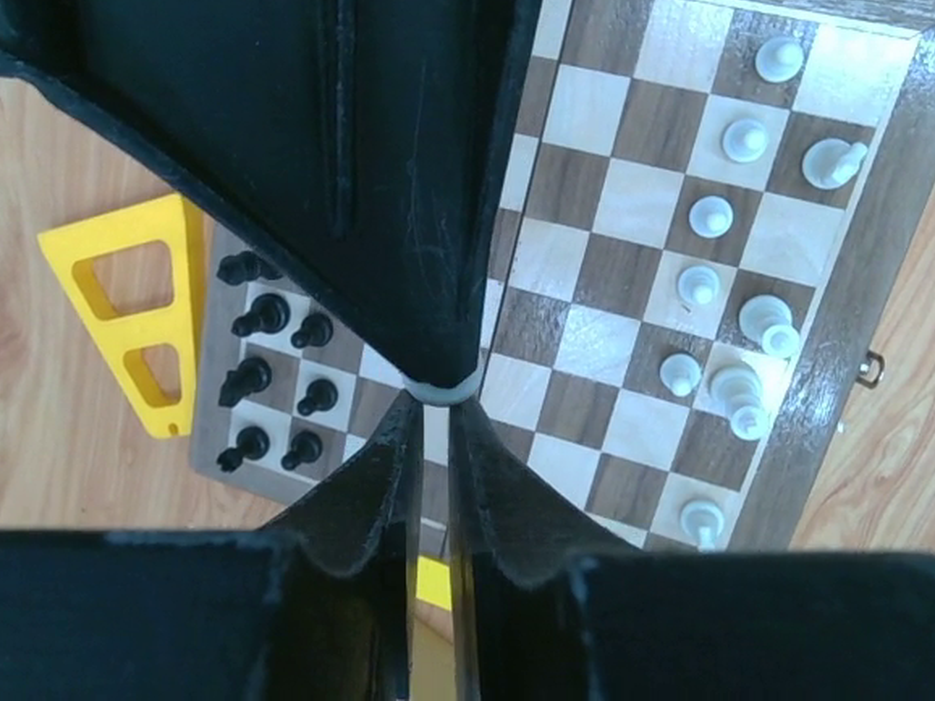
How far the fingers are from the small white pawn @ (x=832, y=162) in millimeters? Roughly 190 mm.
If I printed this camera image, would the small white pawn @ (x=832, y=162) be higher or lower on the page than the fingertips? Higher.
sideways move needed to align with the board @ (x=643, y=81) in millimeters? Right by 78 mm.
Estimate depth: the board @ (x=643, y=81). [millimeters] Roughly 268 mm.
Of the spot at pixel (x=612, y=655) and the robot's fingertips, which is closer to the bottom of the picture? The spot at pixel (x=612, y=655).
